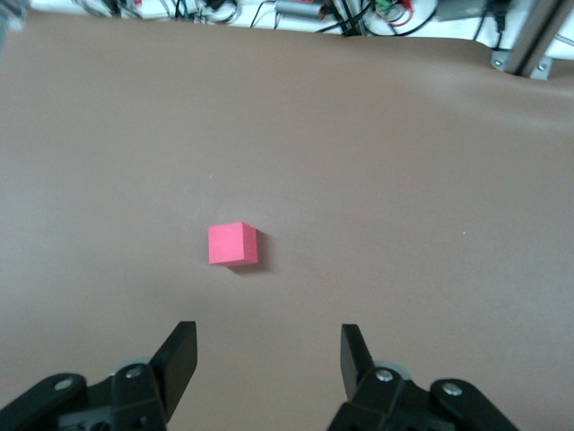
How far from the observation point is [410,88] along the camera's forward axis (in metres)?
0.567

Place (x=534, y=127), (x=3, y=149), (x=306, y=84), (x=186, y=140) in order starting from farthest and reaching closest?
(x=3, y=149)
(x=186, y=140)
(x=306, y=84)
(x=534, y=127)

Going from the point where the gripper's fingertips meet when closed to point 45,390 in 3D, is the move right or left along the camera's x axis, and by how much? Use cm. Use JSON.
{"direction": "left", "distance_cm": 6.0}

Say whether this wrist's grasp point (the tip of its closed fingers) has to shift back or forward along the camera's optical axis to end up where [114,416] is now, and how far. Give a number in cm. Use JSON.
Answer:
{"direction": "back", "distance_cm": 7.7}

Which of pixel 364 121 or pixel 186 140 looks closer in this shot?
pixel 364 121

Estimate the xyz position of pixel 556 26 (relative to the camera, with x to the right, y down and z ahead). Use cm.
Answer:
(32.2, -23.3, 41.8)

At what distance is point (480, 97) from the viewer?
53.1 cm

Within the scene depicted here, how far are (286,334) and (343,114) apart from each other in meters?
0.373

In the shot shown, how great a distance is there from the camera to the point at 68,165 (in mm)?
743

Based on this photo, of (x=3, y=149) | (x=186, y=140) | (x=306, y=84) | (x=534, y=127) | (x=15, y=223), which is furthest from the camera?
(x=3, y=149)

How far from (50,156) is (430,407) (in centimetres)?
89.5

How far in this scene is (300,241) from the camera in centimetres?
56.6

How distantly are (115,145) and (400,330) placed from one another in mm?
649

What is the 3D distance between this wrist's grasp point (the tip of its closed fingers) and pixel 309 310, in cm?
38.4

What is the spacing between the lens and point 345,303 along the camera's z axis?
52.6 centimetres

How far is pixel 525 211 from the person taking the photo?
48.4 cm

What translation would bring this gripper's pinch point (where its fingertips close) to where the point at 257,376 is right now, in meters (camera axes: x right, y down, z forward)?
(-0.039, 0.182, 0.374)

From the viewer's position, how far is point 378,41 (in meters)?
0.600

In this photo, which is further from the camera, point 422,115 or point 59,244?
point 59,244

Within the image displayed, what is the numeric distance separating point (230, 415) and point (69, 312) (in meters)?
0.375

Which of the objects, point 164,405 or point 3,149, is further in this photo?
point 3,149

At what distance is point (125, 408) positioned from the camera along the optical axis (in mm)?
88

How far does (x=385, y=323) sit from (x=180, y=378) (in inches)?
16.57

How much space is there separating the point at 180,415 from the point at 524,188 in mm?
630

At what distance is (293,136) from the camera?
1.999 ft

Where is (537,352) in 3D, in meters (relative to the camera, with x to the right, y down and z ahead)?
(0.321, 0.172, 0.446)

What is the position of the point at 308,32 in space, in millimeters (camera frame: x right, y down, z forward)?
(36, -348, 646)
